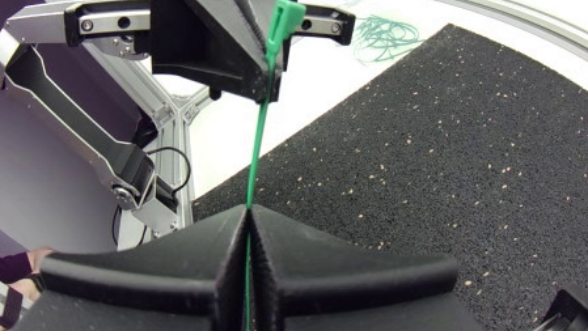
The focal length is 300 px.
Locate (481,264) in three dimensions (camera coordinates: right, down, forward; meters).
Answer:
(0.184, 0.100, 0.237)

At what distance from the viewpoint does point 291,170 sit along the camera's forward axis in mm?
445

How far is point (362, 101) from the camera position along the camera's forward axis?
1.517 feet

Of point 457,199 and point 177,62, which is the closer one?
point 177,62

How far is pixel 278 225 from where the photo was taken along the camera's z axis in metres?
0.081

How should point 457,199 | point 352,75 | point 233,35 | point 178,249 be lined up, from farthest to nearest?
point 352,75, point 457,199, point 233,35, point 178,249

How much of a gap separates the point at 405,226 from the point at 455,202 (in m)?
0.062

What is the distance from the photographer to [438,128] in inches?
14.08

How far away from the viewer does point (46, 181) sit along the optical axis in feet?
3.629

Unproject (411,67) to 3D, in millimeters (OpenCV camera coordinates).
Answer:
(201, -156, 450)

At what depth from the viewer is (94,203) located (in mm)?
1373

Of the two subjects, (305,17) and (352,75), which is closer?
(305,17)

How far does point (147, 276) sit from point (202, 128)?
0.703 meters

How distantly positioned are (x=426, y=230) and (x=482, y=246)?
0.218 feet

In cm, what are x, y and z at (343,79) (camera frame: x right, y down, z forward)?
(9.8, -16.2, 54.6)

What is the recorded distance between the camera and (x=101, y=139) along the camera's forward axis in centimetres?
35.7

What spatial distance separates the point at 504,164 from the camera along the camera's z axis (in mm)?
279

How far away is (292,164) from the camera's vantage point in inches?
17.85

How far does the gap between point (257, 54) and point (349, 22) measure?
0.109 metres

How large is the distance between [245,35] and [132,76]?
2.328 feet

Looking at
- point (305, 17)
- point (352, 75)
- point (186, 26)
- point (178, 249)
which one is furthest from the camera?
point (352, 75)

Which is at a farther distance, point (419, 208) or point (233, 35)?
point (419, 208)

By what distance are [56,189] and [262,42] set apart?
1.603 metres
